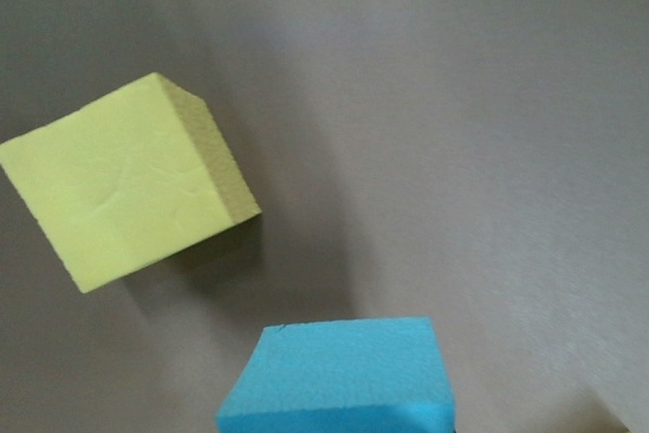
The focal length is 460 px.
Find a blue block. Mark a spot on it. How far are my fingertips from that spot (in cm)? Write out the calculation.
Where the fingertips would meet: at (350, 420), depth ≈ 16.4 cm
Blue block: at (335, 418), depth ≈ 11.0 cm
Forward = object depth − fingertip depth = 11.0 − 16.4 = -5.4 cm
Right of the fingertips ≈ 0.0 cm
Down from the fingertips ≈ -2.0 cm
Straight-line distance = √(forward² + right² + down²) = √((-5.4)² + 0.0² + (-2.0)²) = 5.8 cm
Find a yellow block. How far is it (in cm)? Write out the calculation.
Position in the image: (130, 180)
Edges: (91, 104), (163, 257)
Size in the image = √((163 − 91)² + (257 − 104)²) = 169 px
True size ≈ 5.8 cm
Distance from the camera = focal length × true size / size in the image = 460 × 5.8 / 169 = 15.8 cm
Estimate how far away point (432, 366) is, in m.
0.129
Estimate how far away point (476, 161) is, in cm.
22.3
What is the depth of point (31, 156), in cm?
15.9
